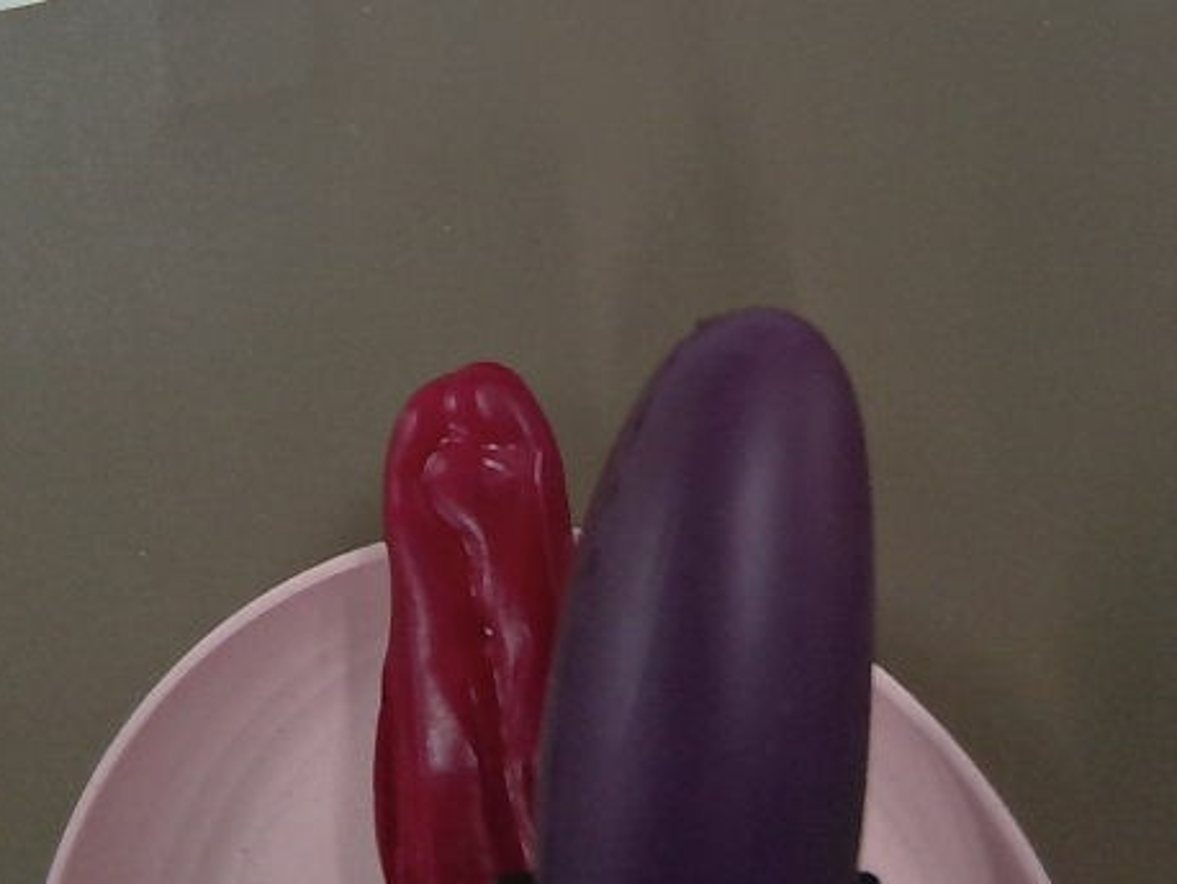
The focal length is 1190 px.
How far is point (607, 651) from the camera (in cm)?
13.8
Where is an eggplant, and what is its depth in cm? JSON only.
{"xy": [707, 718], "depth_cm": 13.2}
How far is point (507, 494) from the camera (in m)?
0.20
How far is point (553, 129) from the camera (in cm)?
26.0
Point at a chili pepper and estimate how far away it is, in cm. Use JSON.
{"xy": [479, 520], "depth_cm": 19.7}
